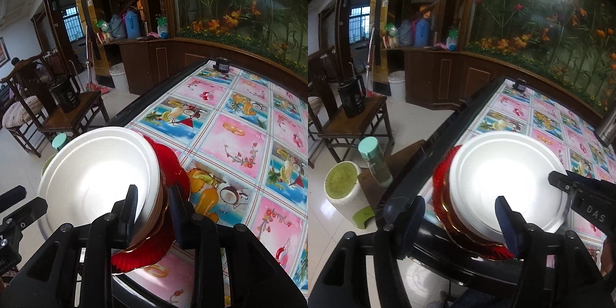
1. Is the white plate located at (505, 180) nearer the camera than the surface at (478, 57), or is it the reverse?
The white plate located at (505, 180).
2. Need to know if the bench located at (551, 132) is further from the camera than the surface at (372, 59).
Nope.
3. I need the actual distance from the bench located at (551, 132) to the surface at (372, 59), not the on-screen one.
The distance is about 2184 mm.
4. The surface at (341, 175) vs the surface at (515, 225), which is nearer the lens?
The surface at (515, 225), it seems.
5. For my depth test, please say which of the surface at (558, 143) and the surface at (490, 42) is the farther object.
Farther: the surface at (490, 42)
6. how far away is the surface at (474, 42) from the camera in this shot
It's 1152 mm away.
